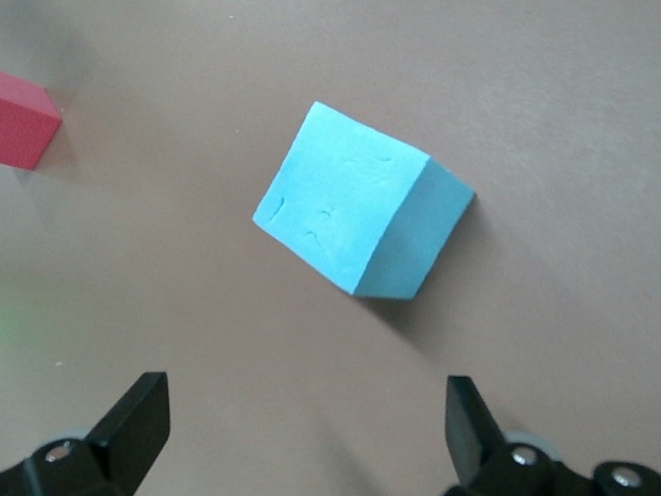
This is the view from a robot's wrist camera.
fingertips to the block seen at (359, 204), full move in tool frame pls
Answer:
1.8 cm right, 6.0 cm up, 2.9 cm forward
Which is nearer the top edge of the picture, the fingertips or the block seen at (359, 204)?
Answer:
the block seen at (359, 204)
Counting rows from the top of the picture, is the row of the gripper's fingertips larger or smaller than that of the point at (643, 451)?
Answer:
smaller
